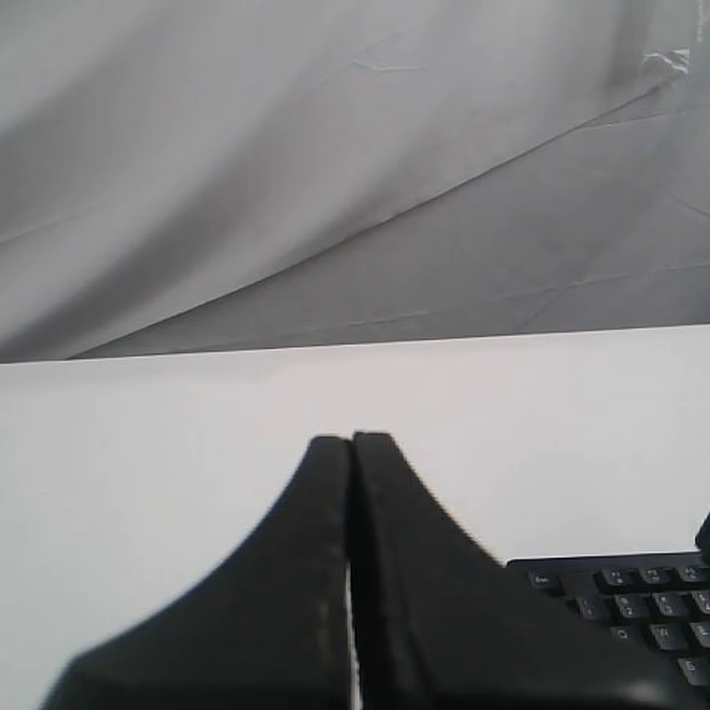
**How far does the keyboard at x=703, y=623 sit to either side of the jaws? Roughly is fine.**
Around 12 cm right.

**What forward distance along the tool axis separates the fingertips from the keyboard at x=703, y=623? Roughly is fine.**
10 cm in the pointing direction.

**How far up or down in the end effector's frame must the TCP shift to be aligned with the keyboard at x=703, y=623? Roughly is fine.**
Move the gripper 11 cm down.

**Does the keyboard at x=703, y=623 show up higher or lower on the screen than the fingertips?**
The keyboard at x=703, y=623 is lower in the photo.

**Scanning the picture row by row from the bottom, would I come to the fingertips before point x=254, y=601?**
No.

